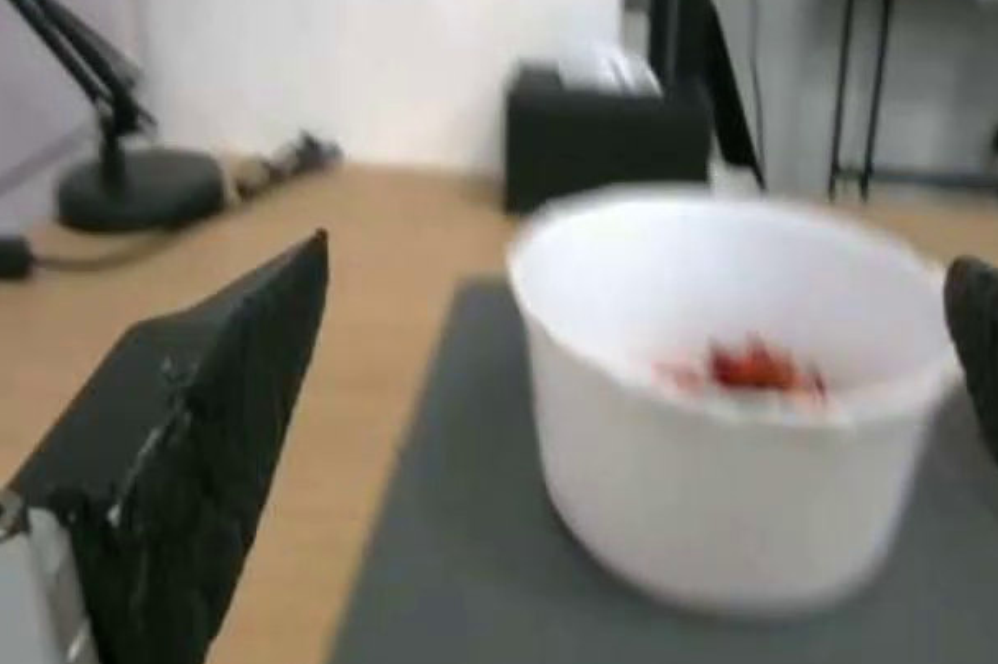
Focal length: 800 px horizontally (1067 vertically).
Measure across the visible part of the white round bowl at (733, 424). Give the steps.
Actual span ≈ 21.9 cm
Opposite edges: (733, 199), (733, 612)
Apparent span = 612 - 199 = 413 px
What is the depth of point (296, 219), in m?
0.743
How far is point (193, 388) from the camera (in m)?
0.088
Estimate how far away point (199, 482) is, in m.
0.089
